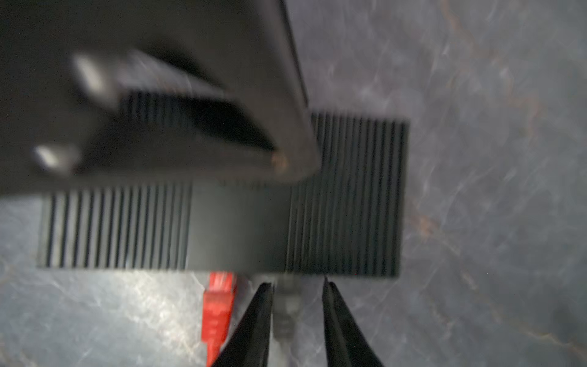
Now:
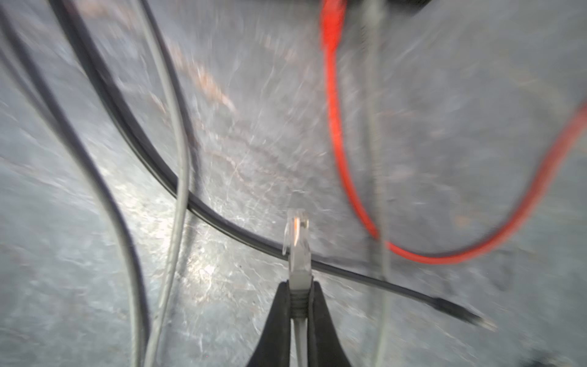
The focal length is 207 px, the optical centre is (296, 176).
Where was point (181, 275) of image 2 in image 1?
out of view
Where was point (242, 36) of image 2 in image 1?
[97, 314]
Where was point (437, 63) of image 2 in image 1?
[397, 322]
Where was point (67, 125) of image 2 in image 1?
out of view
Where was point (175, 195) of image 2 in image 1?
out of view
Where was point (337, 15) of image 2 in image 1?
[218, 317]
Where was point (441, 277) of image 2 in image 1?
out of view
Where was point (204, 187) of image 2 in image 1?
out of view
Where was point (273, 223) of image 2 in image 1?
out of view
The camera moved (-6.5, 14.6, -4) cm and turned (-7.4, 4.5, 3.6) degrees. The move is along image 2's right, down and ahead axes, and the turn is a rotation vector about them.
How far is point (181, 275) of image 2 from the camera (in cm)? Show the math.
Same point in image 1: out of view, so can't triangulate
Depth ~ 15.0 cm
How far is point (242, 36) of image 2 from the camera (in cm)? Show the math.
Same point in image 1: (97, 314)
Lens distortion: small, but non-square pixels can throw off triangulation
Depth ~ 14.1 cm
